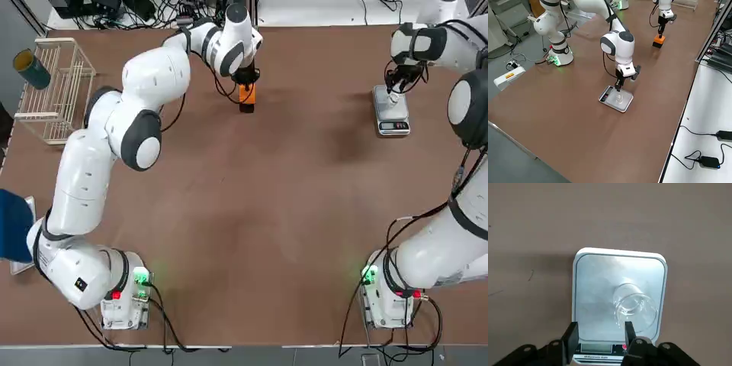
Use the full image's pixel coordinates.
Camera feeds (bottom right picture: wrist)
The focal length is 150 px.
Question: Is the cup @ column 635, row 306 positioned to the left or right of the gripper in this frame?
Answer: For the cup @ column 635, row 306, it's right.

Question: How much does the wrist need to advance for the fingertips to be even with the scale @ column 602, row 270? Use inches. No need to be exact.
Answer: About 3 inches.

